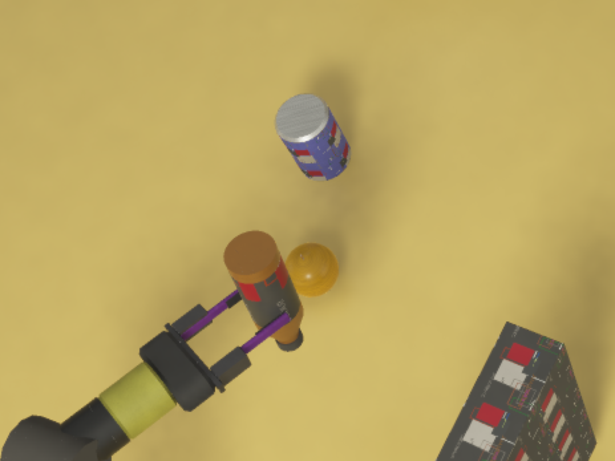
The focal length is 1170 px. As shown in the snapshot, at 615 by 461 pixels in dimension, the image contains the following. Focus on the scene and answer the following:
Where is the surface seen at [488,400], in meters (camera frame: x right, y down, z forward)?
(0.163, 0.153, 1.044)

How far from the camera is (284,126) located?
4.941 feet

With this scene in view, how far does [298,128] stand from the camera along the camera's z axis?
1.50 metres

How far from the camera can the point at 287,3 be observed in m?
1.75

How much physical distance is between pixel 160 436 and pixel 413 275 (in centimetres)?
38.3

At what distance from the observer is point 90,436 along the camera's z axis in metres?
1.13

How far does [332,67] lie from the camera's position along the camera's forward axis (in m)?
1.67

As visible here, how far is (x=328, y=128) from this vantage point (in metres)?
1.50

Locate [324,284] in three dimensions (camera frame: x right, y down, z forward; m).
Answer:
(0.022, 0.068, 1.464)

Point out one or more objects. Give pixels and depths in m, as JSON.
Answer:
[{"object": "can", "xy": [312, 137], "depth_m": 1.489}]

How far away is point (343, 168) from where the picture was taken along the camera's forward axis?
1571mm

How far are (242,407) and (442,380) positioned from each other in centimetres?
25.8

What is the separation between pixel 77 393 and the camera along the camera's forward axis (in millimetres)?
1552
